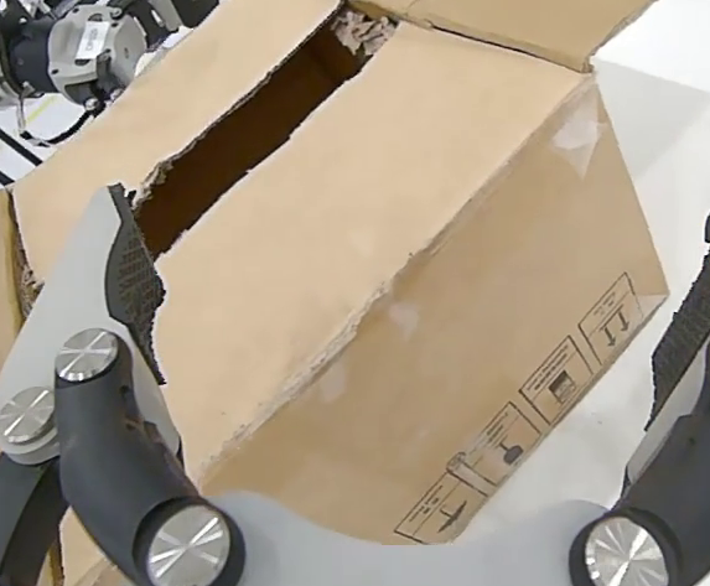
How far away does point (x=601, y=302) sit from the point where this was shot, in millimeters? Estimated at 266 mm.
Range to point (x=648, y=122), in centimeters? Approximately 34.5 cm.
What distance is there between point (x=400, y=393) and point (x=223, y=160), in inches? Estimated: 9.9 in.
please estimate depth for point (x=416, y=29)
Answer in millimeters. The depth is 255 mm.
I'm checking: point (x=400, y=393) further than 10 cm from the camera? yep
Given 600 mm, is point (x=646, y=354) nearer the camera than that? yep
